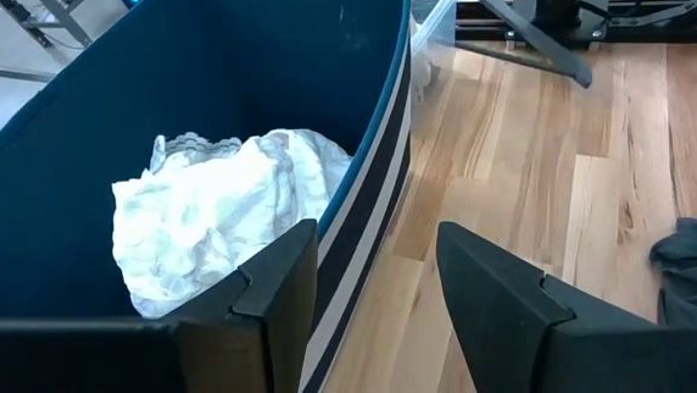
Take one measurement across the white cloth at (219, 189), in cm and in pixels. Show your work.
Physical span: about 22.4 cm
Edges: (113, 257), (311, 131)
Apparent span = sqrt((311 - 113)^2 + (257 - 131)^2) = 235 px
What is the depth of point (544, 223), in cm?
44.5
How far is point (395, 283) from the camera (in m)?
0.44
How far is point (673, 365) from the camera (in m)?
0.04
